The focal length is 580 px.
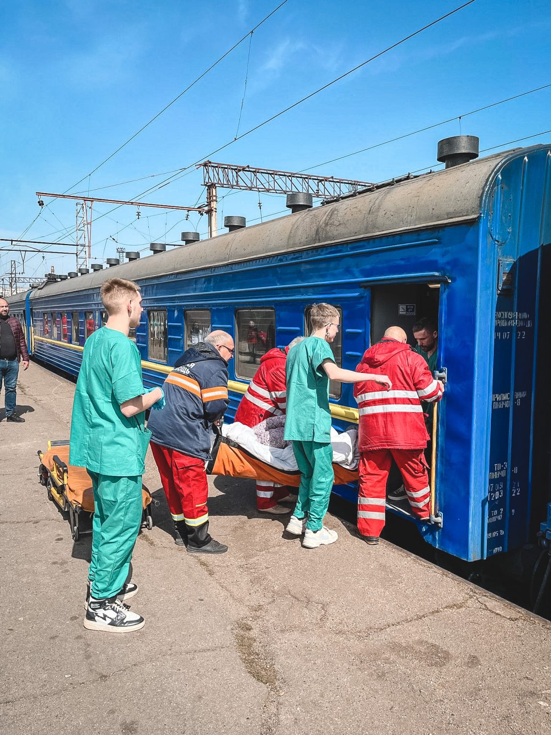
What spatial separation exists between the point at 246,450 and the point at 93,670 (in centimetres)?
229

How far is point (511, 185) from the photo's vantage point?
3801mm

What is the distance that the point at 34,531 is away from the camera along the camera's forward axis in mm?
4910

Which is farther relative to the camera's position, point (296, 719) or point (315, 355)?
point (315, 355)

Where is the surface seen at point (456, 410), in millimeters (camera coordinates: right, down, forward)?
(1207, 286, 3840)

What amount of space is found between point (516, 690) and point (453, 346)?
2.00 m

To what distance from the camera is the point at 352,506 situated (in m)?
5.82

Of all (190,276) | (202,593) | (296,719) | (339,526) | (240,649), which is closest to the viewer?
(296,719)

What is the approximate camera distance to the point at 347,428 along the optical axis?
4965mm

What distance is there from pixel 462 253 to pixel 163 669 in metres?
3.01

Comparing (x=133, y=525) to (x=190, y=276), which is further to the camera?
(x=190, y=276)

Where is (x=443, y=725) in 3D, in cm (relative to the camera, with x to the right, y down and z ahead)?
(74, 158, 254)

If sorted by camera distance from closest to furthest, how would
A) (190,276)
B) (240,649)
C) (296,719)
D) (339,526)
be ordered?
(296,719) → (240,649) → (339,526) → (190,276)

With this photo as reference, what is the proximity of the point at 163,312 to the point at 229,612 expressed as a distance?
593cm

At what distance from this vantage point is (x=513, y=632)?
3289 mm

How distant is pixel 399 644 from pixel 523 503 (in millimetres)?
1552

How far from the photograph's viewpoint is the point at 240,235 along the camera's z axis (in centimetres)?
669

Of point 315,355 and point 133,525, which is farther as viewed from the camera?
point 315,355

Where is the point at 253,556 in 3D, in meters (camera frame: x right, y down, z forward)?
(-0.16, 1.44, 4.38)

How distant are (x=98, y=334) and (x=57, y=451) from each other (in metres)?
3.26

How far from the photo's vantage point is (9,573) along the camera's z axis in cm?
407

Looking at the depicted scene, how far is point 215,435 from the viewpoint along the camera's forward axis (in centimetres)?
474

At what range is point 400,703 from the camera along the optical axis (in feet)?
8.80
